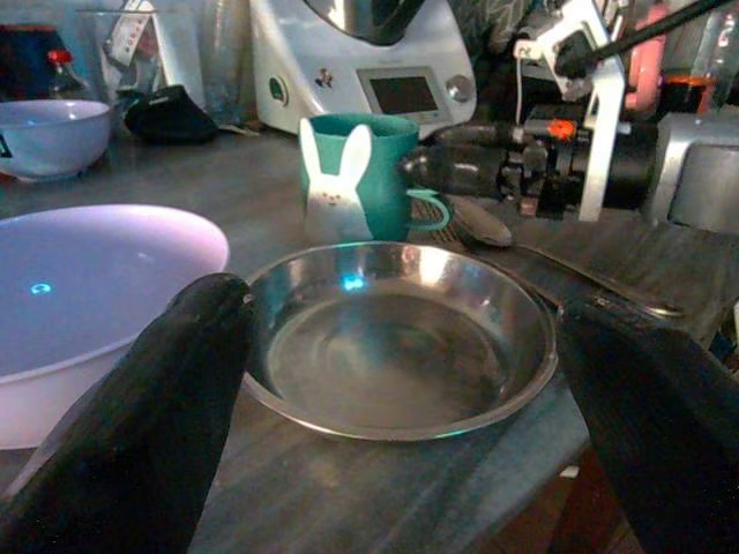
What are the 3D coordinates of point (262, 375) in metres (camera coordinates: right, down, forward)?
(-0.051, 0.047, 0.217)

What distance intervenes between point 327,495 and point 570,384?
0.114 m

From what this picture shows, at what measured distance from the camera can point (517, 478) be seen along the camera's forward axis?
0.603 feet

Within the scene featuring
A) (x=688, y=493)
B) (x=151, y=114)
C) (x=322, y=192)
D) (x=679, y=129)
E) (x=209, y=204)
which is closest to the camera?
(x=688, y=493)

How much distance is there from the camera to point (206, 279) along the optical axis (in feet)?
0.296

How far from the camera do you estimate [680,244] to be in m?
0.373

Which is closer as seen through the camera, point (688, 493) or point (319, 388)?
point (688, 493)

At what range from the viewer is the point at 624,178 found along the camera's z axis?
24.2cm

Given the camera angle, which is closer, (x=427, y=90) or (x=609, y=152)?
(x=609, y=152)

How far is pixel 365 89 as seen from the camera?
565 millimetres

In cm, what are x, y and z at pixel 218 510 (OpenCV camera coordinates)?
(-5.6, 8.4, 16.7)

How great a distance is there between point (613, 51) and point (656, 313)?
156 millimetres

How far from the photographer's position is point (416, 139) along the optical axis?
0.295 metres

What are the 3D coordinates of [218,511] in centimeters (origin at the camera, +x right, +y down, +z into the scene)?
(-5.5, 8.5, 16.6)

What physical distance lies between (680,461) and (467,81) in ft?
2.172

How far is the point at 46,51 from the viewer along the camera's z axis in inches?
20.81

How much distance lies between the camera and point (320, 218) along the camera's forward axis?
1.018 feet

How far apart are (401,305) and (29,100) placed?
50.2 cm

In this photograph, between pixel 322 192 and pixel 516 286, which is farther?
pixel 322 192

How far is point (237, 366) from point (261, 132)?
0.629 meters

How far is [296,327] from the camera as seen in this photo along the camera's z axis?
0.249 m

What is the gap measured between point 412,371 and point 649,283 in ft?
0.630

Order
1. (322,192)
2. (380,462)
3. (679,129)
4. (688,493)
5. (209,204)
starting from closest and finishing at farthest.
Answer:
(688,493) < (380,462) < (679,129) < (322,192) < (209,204)
